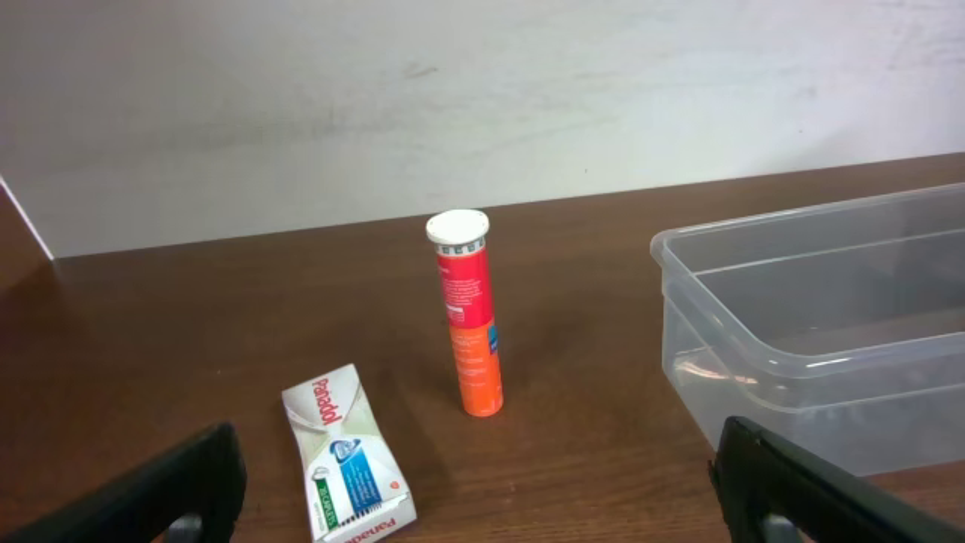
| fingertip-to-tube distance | 19.0 centimetres |
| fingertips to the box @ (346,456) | 19.8 centimetres |
